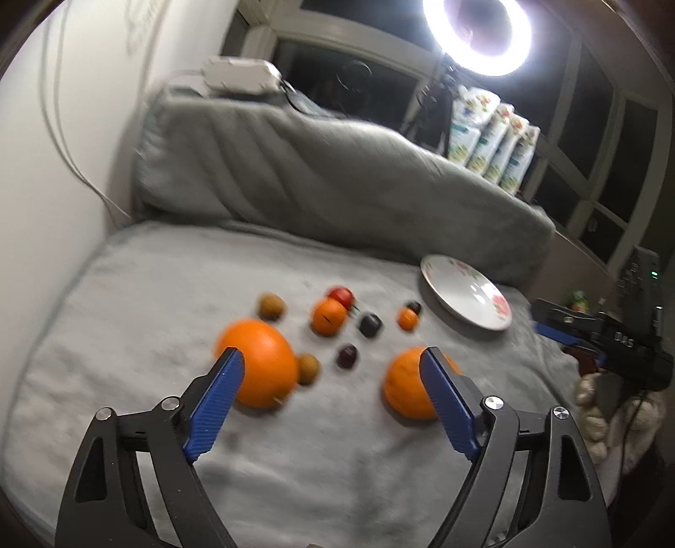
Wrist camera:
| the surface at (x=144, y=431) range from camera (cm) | 5.4 |
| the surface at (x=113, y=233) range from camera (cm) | 27.7 |
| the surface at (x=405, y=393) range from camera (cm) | 19.8 |
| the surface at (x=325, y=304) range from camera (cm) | 26.5 |
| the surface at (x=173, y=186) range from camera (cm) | 30.5 |
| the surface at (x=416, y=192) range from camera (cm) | 36.0 |
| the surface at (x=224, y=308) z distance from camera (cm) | 25.8 |
